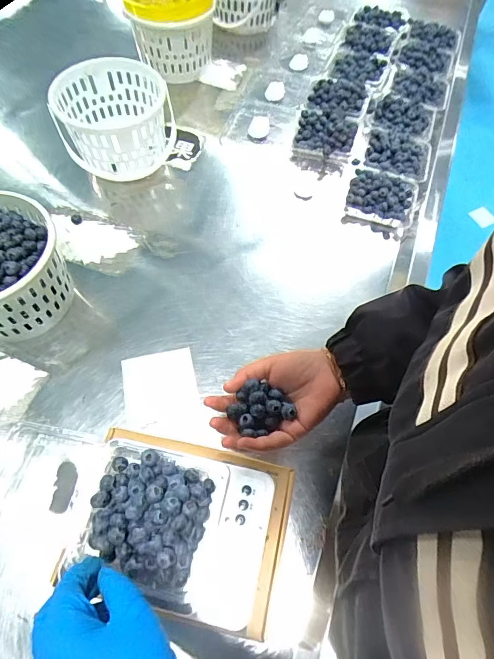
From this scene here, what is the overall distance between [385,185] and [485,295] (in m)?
0.50

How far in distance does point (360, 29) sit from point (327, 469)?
3.077 ft

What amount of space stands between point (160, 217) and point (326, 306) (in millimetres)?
454

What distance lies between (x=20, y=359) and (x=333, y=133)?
2.110ft

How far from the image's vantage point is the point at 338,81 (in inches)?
31.32

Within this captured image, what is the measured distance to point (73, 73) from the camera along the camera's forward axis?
71.5 centimetres

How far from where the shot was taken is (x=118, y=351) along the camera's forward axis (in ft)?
1.84

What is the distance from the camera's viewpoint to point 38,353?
567 mm

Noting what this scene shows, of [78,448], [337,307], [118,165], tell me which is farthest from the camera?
[118,165]

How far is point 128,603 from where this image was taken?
0.27 m

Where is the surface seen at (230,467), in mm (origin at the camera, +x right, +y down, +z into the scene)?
(-17, 148, 431)

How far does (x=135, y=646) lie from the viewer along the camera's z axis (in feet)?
0.80

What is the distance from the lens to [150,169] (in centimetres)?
74.5

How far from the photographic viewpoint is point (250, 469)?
17.03 inches

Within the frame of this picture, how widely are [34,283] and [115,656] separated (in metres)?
0.40

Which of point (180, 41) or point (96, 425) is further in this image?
point (180, 41)

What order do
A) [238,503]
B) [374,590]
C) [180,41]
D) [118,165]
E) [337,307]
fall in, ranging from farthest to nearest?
[180,41], [118,165], [337,307], [238,503], [374,590]

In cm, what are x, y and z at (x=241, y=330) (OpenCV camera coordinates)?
(-0.9, 0.1, 57.7)

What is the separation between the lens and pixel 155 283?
0.62 m

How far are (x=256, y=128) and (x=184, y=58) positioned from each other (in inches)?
10.52

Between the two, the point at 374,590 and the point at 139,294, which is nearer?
the point at 374,590

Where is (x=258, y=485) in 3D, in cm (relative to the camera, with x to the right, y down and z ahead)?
(1.2, 16.5, 42.3)

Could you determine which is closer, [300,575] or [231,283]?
[300,575]
